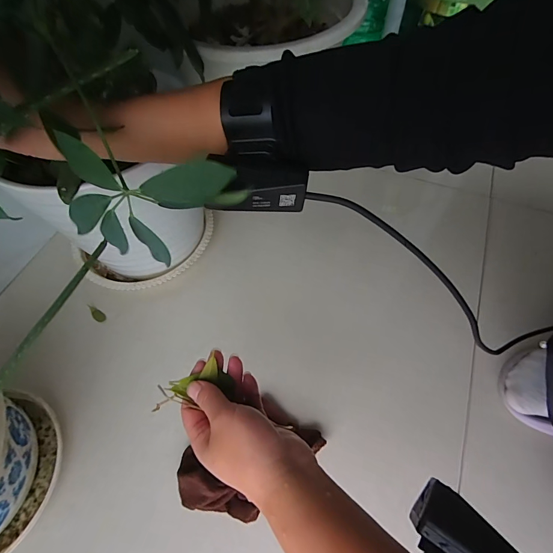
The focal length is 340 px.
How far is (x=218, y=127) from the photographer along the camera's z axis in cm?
23.0

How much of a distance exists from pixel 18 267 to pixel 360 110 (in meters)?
0.54

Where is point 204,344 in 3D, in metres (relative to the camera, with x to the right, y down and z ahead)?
(-0.097, 0.092, 0.460)

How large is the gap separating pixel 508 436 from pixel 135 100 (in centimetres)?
50.0

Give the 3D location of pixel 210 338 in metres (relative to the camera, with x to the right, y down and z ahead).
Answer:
(-0.090, 0.085, 0.465)

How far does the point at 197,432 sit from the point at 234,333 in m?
0.22

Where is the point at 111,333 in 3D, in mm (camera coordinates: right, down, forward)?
(-225, 78, 465)

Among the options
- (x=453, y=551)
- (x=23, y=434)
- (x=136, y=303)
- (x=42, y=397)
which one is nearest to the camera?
(x=453, y=551)

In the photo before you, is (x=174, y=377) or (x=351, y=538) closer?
(x=351, y=538)

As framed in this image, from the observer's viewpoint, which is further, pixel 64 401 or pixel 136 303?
pixel 136 303

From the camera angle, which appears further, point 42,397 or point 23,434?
point 42,397

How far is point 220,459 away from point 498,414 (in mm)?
351

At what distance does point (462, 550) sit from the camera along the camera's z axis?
0.18 meters

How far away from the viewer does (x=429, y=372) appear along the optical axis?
428 mm

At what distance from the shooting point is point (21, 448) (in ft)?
1.09

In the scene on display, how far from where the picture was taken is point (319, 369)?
0.44 m

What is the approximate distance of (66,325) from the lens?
0.46m

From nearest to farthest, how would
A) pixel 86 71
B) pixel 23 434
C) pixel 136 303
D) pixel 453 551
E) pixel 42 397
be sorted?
pixel 453 551 → pixel 86 71 → pixel 23 434 → pixel 42 397 → pixel 136 303

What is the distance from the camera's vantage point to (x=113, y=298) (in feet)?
1.59

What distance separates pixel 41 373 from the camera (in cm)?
42.3

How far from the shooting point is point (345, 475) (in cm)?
36.2

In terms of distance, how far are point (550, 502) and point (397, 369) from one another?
7.55 inches

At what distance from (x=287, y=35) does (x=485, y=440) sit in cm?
60.7
